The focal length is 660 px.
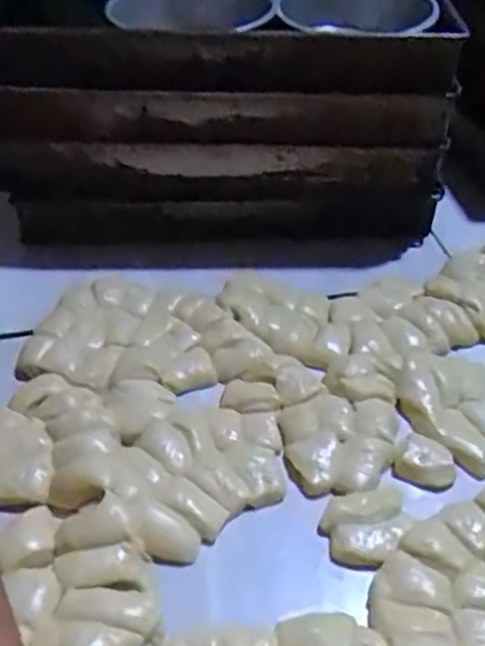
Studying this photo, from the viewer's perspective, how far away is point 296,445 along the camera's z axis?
0.503 metres

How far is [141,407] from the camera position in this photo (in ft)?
1.717

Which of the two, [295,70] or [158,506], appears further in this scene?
[295,70]

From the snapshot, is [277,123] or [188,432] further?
[277,123]

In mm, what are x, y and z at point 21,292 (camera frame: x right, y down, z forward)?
(-224, -31, 658)

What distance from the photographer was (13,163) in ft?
2.026

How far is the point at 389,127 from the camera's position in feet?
1.982

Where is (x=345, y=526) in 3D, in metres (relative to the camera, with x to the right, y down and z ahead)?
(0.070, 0.139, 0.454)

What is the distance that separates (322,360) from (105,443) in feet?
0.646

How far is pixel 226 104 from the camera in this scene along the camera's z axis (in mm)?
586

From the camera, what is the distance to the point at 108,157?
0.634m

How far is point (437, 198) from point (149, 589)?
0.474 m

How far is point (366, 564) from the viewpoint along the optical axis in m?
0.439

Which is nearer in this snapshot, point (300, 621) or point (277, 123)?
point (300, 621)

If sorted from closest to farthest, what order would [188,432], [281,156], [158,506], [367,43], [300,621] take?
[300,621] < [158,506] < [188,432] < [367,43] < [281,156]

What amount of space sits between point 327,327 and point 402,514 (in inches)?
7.48

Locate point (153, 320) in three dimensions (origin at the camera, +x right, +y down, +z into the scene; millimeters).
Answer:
(-82, -3, 604)

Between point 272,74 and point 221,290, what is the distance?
0.201 meters

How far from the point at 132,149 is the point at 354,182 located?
21.9 centimetres

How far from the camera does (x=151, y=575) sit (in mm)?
433

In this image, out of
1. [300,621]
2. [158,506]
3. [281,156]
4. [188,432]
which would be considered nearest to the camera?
[300,621]

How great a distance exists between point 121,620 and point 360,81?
1.561 ft

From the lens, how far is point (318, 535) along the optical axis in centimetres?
46.0
